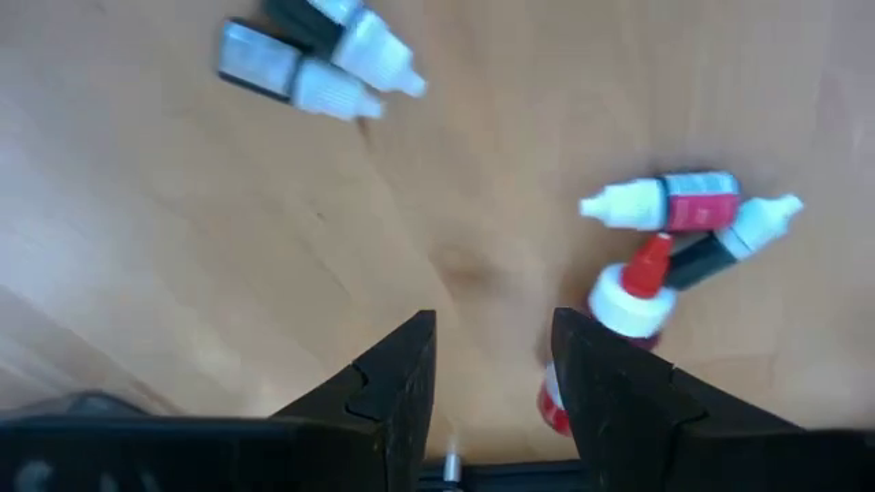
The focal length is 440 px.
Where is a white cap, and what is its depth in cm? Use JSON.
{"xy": [633, 316], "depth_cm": 15.7}
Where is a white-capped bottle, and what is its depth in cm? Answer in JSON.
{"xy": [733, 243], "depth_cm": 14.6}
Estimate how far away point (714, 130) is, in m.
0.140
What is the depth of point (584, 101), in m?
0.137
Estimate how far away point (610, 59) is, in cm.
12.8
